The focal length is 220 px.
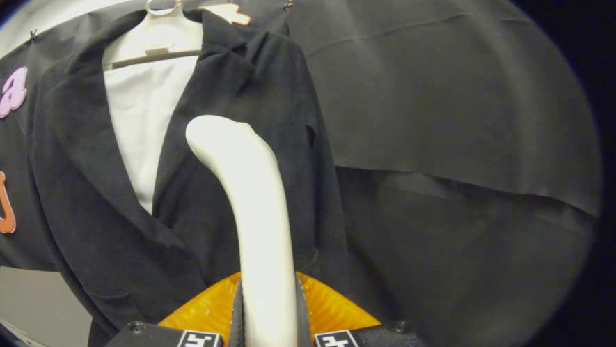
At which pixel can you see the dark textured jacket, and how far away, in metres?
(99, 210), 0.139 metres

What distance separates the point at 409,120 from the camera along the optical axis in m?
0.413

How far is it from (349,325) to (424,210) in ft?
1.353

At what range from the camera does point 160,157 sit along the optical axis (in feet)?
0.560

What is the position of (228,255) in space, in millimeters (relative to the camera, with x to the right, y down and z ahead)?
(-80, 97, 208)

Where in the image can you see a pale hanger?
[159, 35]

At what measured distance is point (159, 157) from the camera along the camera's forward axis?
0.171 metres

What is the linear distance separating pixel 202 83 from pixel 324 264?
0.283 m

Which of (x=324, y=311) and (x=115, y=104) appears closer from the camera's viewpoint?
(x=324, y=311)

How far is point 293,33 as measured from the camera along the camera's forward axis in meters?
0.670

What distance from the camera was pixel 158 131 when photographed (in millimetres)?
174

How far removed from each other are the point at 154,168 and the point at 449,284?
1.919 feet

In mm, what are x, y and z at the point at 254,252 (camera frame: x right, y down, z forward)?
(-28, 48, 110)

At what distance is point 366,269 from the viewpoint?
1.919ft

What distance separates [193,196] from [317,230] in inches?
5.77

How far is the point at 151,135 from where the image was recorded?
0.171 m

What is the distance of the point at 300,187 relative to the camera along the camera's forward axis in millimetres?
236

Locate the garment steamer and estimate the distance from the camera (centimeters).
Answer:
(257, 237), 11.3 centimeters

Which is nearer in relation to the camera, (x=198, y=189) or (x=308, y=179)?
(x=198, y=189)

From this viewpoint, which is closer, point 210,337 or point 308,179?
point 210,337
